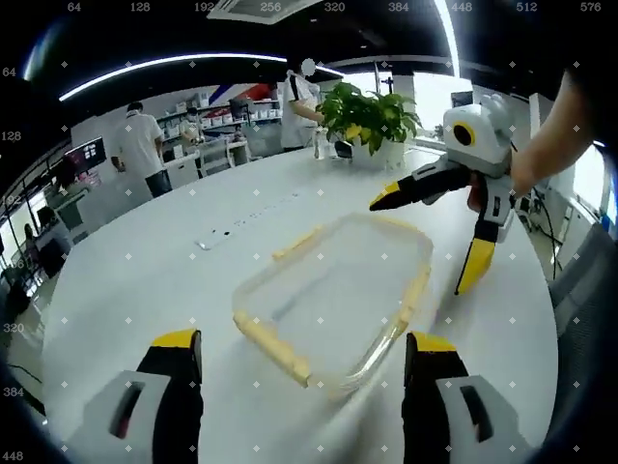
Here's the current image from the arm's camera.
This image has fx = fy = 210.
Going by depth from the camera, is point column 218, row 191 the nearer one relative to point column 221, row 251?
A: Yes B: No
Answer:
B
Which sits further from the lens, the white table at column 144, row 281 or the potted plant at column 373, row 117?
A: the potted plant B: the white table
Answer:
A
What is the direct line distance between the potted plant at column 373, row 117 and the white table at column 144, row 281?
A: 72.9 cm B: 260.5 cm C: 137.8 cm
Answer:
A
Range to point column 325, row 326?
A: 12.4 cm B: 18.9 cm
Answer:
B
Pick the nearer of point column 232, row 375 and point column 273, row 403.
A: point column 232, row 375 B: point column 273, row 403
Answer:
B
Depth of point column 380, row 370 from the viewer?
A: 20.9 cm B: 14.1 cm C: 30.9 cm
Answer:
B
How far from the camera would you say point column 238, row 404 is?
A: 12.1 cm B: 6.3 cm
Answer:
A
